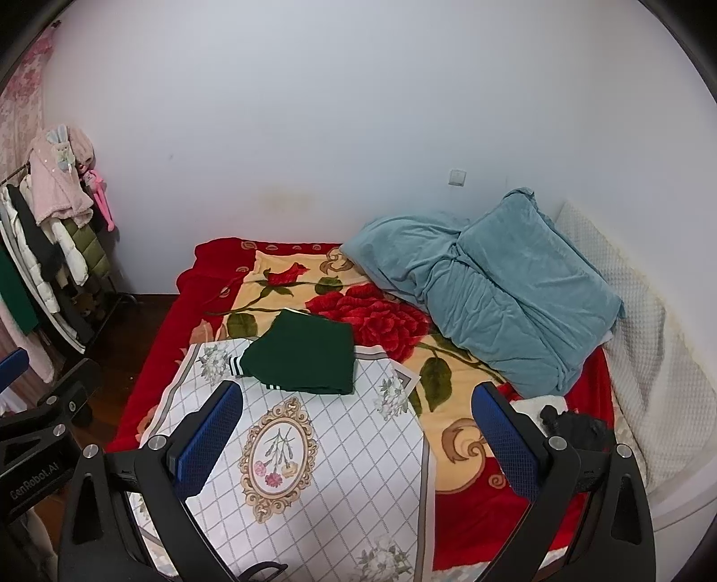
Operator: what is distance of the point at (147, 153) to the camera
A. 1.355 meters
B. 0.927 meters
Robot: B. 0.927 meters
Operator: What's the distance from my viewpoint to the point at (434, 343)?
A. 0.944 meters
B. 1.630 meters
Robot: A. 0.944 meters
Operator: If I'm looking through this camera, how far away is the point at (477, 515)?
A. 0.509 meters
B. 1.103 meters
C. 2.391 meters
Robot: A. 0.509 meters
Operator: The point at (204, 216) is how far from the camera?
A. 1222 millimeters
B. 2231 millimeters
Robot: A. 1222 millimeters
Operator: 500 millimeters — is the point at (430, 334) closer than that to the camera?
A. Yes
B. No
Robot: B. No
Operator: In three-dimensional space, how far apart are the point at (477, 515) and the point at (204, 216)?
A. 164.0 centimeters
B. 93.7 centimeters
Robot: A. 164.0 centimeters
